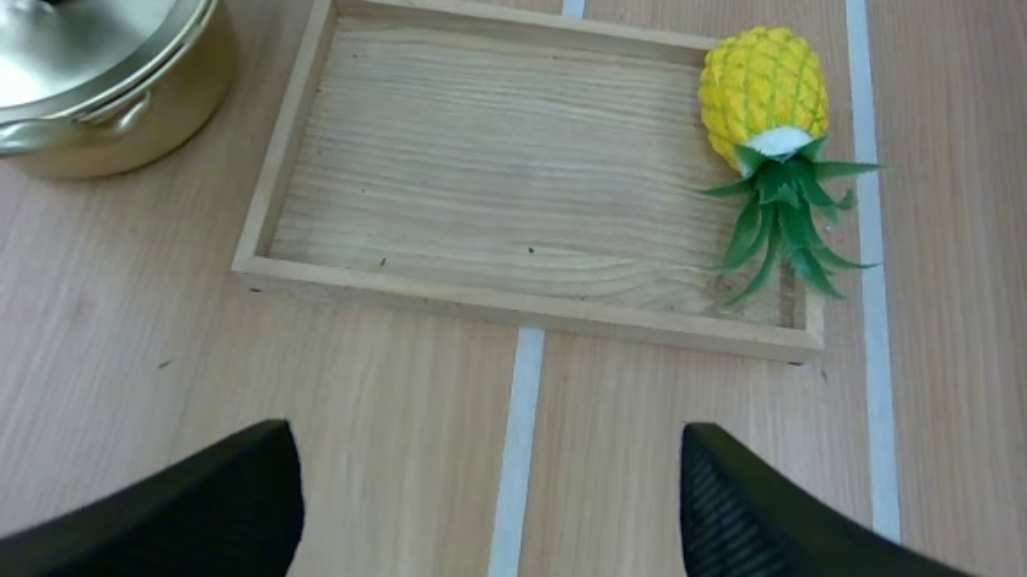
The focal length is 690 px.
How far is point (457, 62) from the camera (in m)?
0.36
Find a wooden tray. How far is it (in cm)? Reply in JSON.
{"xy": [478, 161], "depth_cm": 33.8}
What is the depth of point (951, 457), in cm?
31.4
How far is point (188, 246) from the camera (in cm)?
32.2
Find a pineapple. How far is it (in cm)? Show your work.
Location: (765, 101)
Opposite edges: (781, 29), (800, 277)
Size in pixels = sqrt((800 - 781)^2 + (277 - 29)^2) = 249 px
Real size: about 11.3 cm
Distance = focal length * real size / size in pixels = 690 * 11.3 / 249 = 31.3 cm
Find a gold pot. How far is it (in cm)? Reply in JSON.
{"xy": [115, 73], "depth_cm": 27.0}
